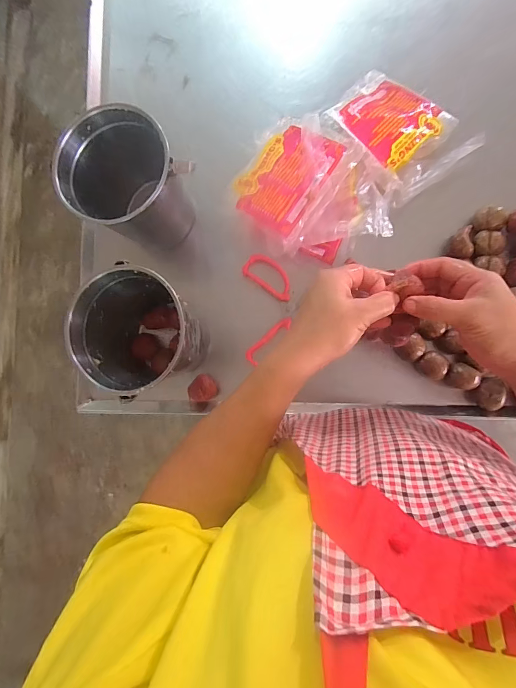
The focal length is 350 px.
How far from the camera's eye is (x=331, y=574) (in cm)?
17.8

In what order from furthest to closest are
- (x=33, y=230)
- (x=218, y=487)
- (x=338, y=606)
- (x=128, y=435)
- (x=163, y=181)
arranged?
(x=33, y=230) > (x=128, y=435) > (x=163, y=181) > (x=218, y=487) > (x=338, y=606)

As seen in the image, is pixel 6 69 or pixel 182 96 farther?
pixel 6 69

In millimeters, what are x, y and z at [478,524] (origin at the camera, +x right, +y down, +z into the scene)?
(127, 103, 199)

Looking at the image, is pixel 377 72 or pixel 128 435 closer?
pixel 377 72

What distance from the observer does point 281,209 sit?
428mm

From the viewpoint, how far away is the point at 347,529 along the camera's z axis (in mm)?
198

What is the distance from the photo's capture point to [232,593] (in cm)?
18.9

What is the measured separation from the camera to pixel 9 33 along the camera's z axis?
1.462 meters

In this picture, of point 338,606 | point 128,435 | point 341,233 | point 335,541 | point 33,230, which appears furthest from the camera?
point 33,230

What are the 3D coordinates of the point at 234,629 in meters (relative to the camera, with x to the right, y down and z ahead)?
(-0.011, 0.140, 0.170)

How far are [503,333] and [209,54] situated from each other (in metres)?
0.556

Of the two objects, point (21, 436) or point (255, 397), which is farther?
point (21, 436)

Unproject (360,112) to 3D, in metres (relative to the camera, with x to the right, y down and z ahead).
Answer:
(0.126, -0.286, 0.427)

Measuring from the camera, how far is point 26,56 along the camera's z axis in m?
1.479

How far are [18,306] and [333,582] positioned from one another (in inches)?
63.39

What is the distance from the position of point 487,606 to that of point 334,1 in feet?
2.260

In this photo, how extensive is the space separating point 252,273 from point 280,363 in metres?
0.229

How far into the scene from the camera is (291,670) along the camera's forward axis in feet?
0.494

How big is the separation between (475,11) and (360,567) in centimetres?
68.9

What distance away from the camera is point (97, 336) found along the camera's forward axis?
1.372ft

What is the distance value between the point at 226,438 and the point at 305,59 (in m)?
0.530

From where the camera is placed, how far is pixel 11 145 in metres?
1.486
